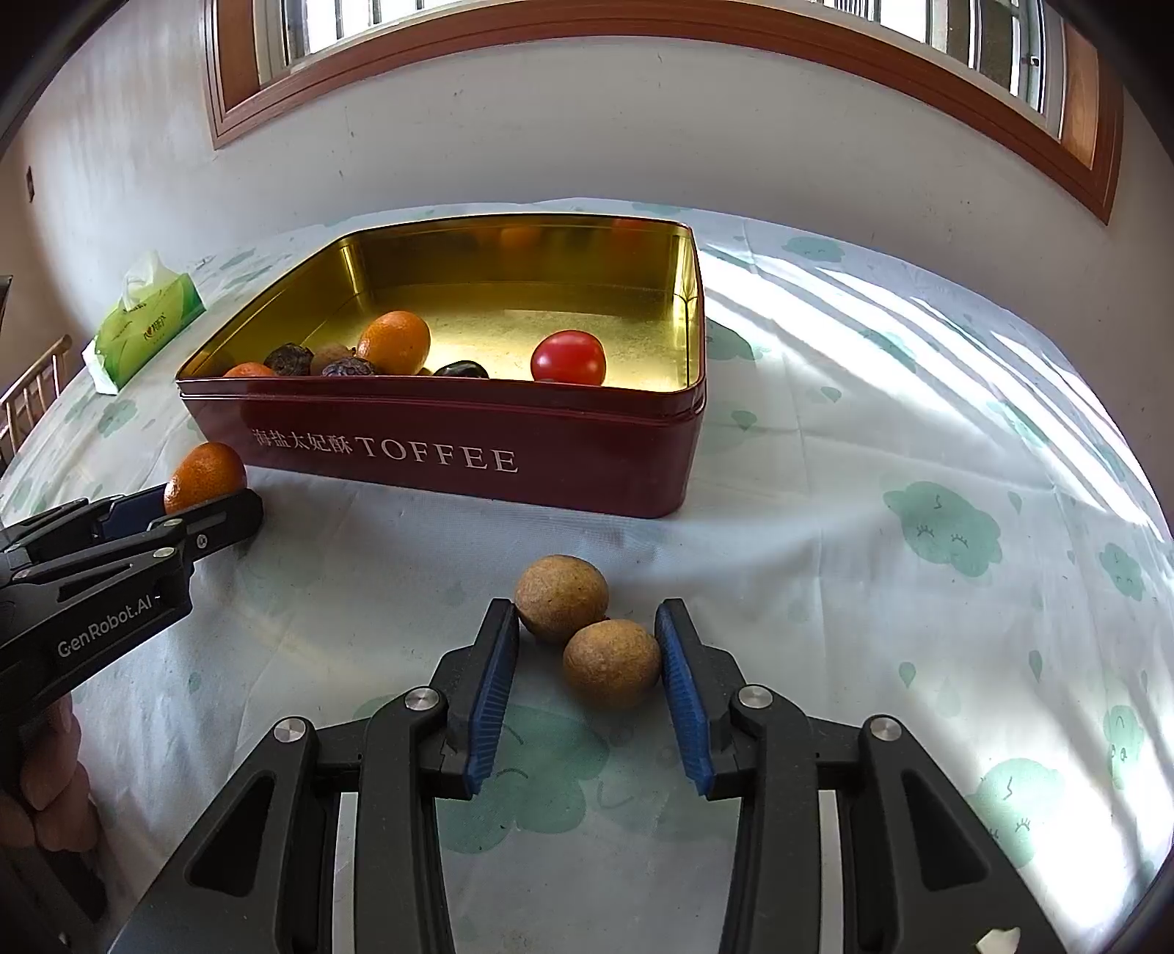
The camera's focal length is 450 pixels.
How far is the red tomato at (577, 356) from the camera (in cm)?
18.5
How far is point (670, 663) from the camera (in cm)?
9.9
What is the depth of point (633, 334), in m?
0.228
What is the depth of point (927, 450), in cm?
17.4
